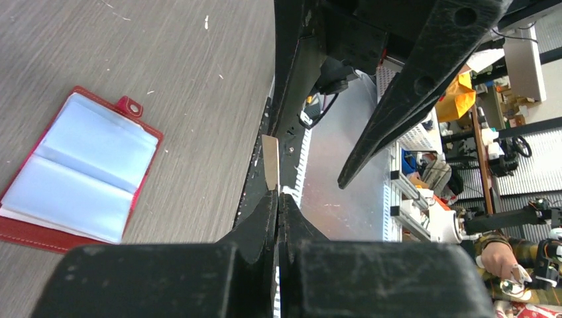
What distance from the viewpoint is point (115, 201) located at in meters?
0.294

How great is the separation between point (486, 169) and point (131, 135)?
2.715 m

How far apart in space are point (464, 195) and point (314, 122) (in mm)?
2917

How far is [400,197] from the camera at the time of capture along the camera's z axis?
0.860 metres

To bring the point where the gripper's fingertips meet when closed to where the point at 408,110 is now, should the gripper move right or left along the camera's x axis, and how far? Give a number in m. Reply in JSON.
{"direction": "right", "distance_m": 0.065}

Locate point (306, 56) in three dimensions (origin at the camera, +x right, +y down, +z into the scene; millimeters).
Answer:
(15, -60, 167)

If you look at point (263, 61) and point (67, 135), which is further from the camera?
point (263, 61)

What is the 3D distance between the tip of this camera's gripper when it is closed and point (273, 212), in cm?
4.3

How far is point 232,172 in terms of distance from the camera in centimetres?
43.0

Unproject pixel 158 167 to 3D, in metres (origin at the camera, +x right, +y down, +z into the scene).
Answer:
(-0.150, 0.010, 0.348)

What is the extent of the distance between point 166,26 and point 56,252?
308 millimetres

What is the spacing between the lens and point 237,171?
43.9 cm

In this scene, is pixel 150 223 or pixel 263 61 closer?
pixel 150 223

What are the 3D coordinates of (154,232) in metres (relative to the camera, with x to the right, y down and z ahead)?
(-0.147, 0.085, 0.330)

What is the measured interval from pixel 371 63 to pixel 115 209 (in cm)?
27.4

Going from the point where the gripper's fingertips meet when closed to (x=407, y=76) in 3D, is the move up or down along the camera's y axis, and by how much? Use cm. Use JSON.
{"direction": "up", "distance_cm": 5.7}

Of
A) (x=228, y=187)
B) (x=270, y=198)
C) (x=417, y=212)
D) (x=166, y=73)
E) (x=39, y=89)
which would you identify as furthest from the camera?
(x=417, y=212)

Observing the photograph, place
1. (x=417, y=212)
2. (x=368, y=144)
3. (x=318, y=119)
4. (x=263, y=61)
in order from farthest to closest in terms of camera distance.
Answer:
(x=417, y=212) > (x=318, y=119) > (x=263, y=61) > (x=368, y=144)

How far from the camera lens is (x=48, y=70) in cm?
28.5

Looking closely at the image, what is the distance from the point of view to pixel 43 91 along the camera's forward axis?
0.278 m

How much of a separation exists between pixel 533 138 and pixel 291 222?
12.671 ft

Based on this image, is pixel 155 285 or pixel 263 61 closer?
pixel 155 285

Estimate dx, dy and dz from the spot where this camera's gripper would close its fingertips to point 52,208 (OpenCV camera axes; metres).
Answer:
(-0.194, 0.024, 0.095)

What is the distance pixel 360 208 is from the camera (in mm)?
692

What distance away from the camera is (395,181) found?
0.848m

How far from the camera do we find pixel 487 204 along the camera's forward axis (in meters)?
2.151

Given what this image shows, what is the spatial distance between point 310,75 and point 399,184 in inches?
29.88
